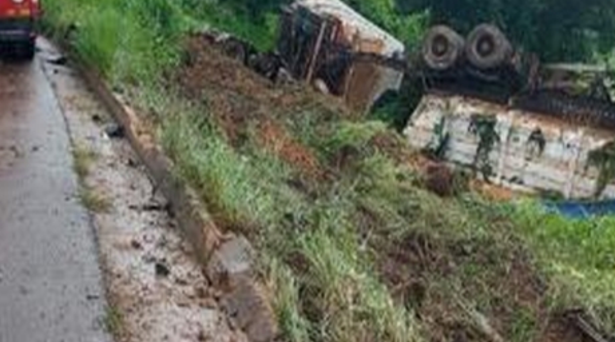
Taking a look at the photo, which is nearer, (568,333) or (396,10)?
(568,333)

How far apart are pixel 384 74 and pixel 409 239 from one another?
49.1 feet

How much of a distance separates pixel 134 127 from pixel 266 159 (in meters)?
1.45

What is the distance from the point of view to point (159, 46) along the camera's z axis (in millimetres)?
17096

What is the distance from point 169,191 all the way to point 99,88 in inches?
211

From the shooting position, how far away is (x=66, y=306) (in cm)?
582

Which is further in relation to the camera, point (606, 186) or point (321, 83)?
point (321, 83)

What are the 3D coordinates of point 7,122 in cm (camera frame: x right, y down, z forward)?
(-307, -50, 1117)

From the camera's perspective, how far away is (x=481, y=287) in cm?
746

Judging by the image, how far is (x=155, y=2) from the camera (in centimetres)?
2279

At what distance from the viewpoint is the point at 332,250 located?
6092 millimetres

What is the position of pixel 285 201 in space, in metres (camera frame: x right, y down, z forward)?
(-0.16, 0.22, 8.02)

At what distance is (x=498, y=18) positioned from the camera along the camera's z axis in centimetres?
3218

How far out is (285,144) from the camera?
12.1 meters

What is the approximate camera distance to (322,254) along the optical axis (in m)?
6.01

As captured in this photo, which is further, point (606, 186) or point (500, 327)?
point (606, 186)

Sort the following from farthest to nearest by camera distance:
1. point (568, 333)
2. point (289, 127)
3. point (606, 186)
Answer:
point (606, 186)
point (289, 127)
point (568, 333)

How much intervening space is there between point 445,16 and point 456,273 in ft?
86.5

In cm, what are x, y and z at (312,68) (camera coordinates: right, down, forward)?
(10, -214, 2325)

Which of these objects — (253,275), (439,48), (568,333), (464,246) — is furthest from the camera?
(439,48)

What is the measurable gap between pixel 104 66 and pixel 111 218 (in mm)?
6243

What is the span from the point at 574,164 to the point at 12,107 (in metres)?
10.1

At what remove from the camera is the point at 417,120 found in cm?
2112
